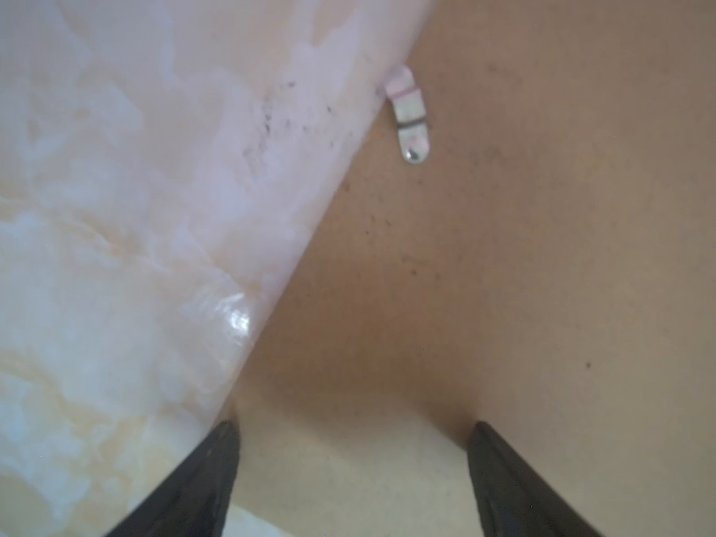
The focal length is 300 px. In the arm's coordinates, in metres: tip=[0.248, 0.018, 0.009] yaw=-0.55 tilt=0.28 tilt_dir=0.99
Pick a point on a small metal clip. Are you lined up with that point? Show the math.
Small metal clip: pixel (402, 92)
Going straight down, the gripper lands at: (348, 428)
Error right in the picture ≈ 0.014 m
Error up in the picture ≈ 0.095 m
Picture right, in the arm's axes = (cos(yaw), sin(yaw)) = (cos(-0.55), sin(-0.55)) = (0.853, -0.523)
Picture up, in the arm's axes = (-sin(yaw), cos(yaw)) = (0.523, 0.853)
Move = error right × picture right + error up × picture up = 0.014 × (0.853, -0.523) + 0.095 × (0.523, 0.853) = (0.062, 0.074) m
New position = tip + move = (0.248, 0.018) + (0.062, 0.074) = (0.310, 0.092) m
Length of the move = √(0.062² + 0.074²) = 0.097 m
Lined up (within 0.02 m)? 0.097 ≥ 0.02, so no
